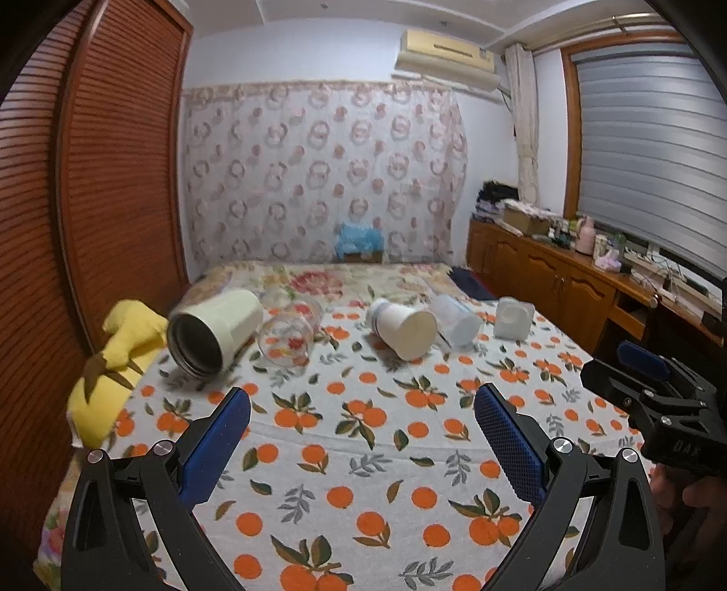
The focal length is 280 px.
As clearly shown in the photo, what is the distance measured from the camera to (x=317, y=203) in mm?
2070

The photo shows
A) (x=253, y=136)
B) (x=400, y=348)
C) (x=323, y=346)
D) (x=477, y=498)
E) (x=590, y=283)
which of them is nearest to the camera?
(x=477, y=498)

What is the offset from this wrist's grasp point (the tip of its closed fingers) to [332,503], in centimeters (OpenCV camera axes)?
(-2.4, 11.8, 5.1)

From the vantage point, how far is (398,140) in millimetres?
1919

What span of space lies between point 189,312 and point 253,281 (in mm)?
1087

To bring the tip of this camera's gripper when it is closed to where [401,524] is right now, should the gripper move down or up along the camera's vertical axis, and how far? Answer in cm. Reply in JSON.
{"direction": "down", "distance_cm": 12.9}

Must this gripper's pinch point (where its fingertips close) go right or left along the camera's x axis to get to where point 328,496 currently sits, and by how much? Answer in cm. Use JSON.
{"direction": "left", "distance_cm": 2.8}

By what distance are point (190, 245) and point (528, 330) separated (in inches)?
95.01

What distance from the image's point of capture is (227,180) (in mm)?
1847

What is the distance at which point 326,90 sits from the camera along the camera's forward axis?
5.457ft

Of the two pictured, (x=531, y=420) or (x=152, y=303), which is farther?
(x=152, y=303)

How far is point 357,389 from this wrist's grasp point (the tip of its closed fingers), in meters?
0.189

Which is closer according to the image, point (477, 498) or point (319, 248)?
point (477, 498)

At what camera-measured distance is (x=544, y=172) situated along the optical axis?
1.723m

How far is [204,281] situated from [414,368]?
1181mm

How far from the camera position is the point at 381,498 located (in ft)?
0.617

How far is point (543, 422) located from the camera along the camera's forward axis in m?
0.251

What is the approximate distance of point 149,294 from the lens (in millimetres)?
882

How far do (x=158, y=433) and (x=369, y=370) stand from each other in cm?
26.3

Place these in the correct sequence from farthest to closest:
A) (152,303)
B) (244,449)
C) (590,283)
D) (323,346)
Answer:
1. (590,283)
2. (152,303)
3. (323,346)
4. (244,449)

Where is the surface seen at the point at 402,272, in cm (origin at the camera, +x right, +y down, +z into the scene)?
(22.0, -20.4, 153.5)

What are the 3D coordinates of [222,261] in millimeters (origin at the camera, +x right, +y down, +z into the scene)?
(-1176, -399, 2108)

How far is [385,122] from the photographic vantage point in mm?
1845

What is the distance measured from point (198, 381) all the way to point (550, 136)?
254.6 centimetres

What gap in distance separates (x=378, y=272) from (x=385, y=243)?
0.823 m

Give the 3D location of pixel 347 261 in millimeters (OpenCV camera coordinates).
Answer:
(-117, -355, 2065)

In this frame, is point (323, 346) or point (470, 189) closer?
point (323, 346)
